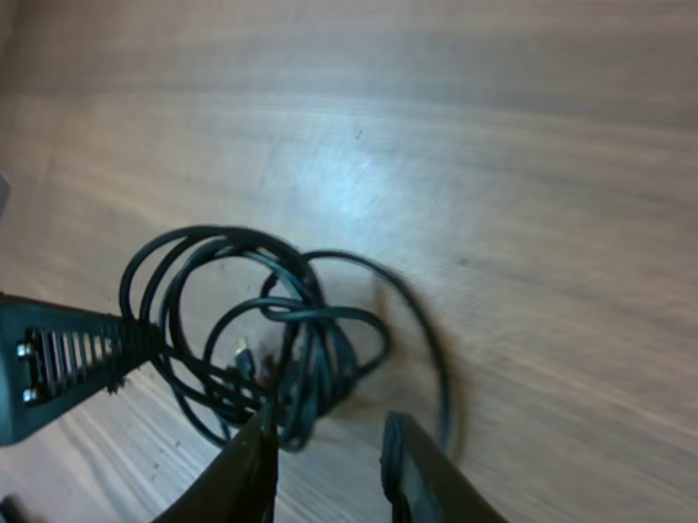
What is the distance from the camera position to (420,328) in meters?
0.305

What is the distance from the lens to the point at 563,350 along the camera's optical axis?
26.1 cm

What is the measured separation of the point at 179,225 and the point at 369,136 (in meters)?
0.205

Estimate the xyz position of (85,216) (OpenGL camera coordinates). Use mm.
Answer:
(-301, 52, -528)

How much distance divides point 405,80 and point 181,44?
278 millimetres

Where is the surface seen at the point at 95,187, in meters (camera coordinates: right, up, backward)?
(-0.288, 0.084, -0.527)

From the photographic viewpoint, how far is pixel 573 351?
25.9 cm

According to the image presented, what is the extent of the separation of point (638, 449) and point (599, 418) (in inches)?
0.83

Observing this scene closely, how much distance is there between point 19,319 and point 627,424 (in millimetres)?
296

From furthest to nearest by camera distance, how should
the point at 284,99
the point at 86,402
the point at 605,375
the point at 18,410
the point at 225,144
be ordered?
the point at 86,402
the point at 225,144
the point at 284,99
the point at 605,375
the point at 18,410

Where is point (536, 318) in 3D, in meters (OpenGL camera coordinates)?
(0.106, -0.032, -0.270)

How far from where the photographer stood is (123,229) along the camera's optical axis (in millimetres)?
486

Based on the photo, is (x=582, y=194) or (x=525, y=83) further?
(x=525, y=83)

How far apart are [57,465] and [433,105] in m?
0.509

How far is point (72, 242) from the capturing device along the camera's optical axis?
21.05 inches

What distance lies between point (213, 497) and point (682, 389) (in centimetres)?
25.1

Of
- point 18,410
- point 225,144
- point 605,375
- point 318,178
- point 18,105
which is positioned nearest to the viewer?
point 18,410

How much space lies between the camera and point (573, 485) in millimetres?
249

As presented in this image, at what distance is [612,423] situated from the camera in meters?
0.245

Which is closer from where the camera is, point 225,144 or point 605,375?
point 605,375

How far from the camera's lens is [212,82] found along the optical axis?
449 millimetres

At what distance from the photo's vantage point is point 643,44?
0.264 m

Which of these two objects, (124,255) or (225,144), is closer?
(225,144)
